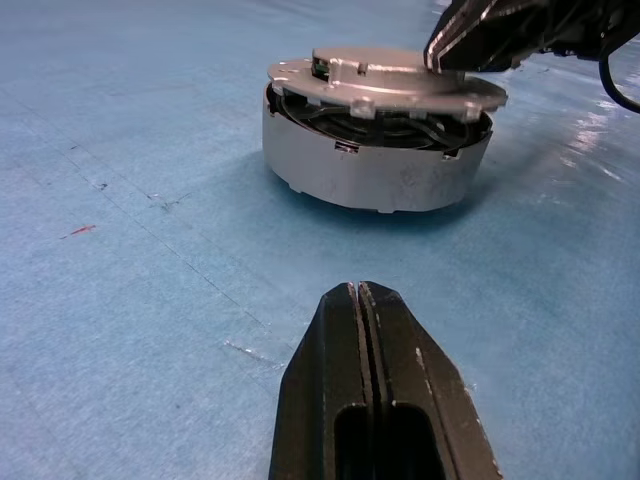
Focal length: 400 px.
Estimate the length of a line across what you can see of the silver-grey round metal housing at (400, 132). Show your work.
Real span ≈ 8.4 cm
Endpoints: (263, 111), (486, 146)
Apparent span = √((486 − 263)² + (146 − 111)²) = 226 px
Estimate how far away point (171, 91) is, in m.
0.226
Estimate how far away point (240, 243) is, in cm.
13.2
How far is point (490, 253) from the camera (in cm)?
14.6
